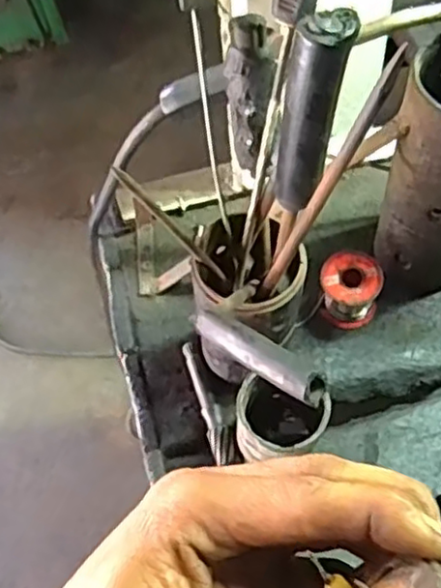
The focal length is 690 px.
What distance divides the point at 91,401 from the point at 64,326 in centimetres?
26.8

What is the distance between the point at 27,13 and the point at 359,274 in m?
1.724

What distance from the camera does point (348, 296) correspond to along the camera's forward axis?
1.975 ft

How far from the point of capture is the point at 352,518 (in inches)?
8.12

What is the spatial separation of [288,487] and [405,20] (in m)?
0.382

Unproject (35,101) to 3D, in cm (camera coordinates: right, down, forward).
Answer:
(-56.8, -59.3, 218.8)

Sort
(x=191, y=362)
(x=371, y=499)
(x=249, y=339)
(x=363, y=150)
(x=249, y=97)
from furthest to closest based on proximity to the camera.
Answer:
(x=191, y=362)
(x=363, y=150)
(x=249, y=97)
(x=249, y=339)
(x=371, y=499)

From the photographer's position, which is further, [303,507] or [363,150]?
[363,150]

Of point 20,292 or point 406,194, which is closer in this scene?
point 406,194

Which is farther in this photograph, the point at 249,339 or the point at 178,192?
the point at 178,192

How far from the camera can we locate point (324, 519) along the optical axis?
0.211m

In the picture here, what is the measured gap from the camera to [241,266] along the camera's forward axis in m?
0.501

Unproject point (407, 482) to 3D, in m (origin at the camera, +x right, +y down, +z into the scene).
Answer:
(0.062, 0.062, 0.224)

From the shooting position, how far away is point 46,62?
7.008 ft

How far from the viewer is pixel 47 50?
2.102m

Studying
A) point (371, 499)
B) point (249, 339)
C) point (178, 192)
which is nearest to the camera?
point (371, 499)

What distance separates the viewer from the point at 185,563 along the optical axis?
0.224 m

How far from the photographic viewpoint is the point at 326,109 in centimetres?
36.8

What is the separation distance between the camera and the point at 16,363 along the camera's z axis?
1600mm

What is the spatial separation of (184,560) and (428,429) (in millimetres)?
424

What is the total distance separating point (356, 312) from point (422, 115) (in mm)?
212

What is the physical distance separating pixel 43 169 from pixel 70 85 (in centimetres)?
41.7

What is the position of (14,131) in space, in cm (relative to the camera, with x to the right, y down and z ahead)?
(-54.3, -42.9, 187.5)
